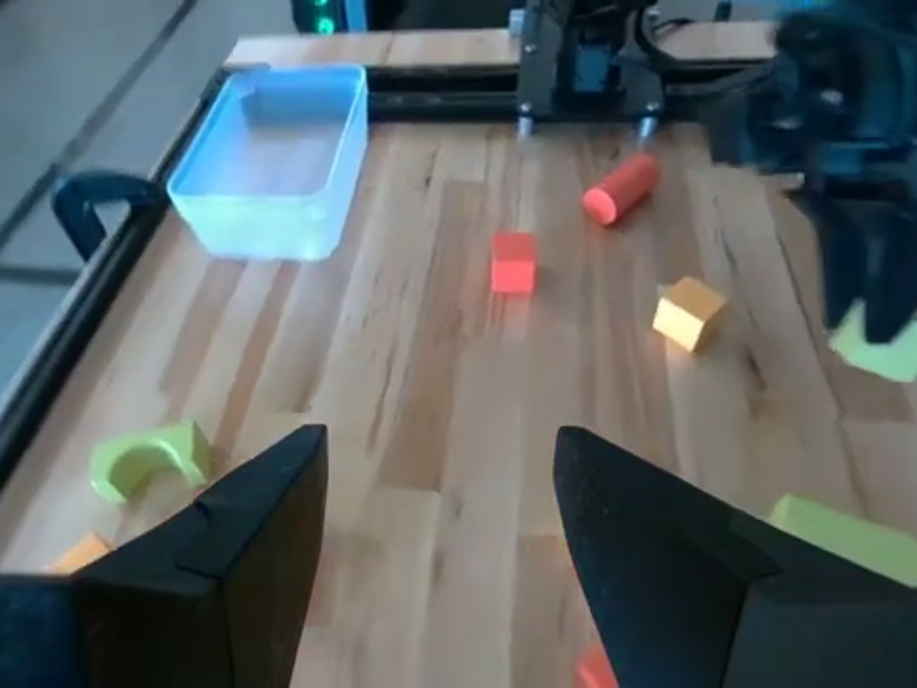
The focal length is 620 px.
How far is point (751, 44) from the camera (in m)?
0.584
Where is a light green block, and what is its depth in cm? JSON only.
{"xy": [885, 551], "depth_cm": 28.0}
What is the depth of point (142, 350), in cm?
45.0
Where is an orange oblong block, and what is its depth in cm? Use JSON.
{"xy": [610, 199], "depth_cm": 46.1}
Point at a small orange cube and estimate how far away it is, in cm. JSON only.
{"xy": [512, 274], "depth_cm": 43.2}
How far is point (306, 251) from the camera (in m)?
0.483
